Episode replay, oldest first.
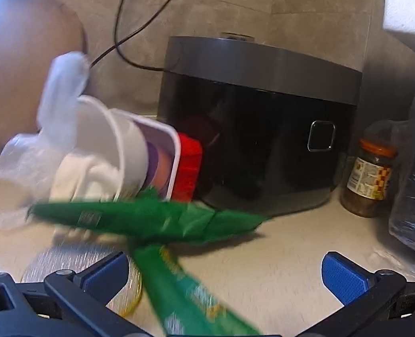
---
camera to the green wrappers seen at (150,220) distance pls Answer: 26.4 cm
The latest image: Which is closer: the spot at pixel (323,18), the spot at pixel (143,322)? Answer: the spot at pixel (143,322)
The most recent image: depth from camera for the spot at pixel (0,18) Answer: 40.6 cm
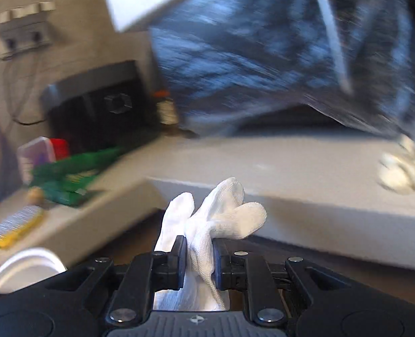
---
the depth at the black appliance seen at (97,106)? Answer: 50.6 cm
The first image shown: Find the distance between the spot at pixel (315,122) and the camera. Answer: 35.4 cm
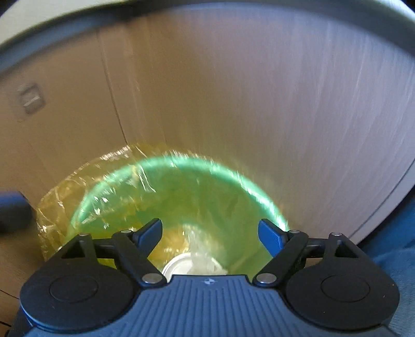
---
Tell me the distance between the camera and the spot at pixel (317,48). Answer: 16.0 cm
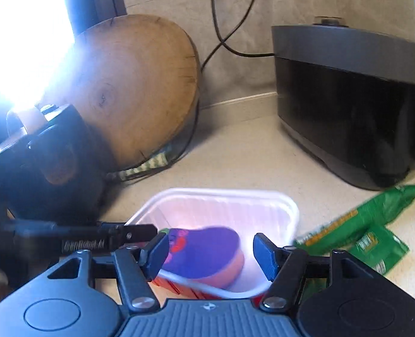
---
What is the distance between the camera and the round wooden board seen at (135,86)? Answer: 39.4 cm
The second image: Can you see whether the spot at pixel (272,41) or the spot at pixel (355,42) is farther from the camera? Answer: the spot at pixel (272,41)
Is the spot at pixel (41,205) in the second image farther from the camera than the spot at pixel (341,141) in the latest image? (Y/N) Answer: Y
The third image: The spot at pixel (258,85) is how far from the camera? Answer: 22.6 cm
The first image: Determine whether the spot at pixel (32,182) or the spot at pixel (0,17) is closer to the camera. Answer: the spot at pixel (32,182)
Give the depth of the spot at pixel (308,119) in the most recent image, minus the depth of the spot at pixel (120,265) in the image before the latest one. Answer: 26.0 cm
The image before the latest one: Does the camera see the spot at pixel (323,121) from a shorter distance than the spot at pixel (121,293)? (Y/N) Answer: N
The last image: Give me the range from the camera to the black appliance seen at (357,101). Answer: 22.5 cm
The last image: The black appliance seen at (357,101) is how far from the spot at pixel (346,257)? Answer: 23.0 cm
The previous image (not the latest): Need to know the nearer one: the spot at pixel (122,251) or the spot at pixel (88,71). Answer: the spot at pixel (122,251)
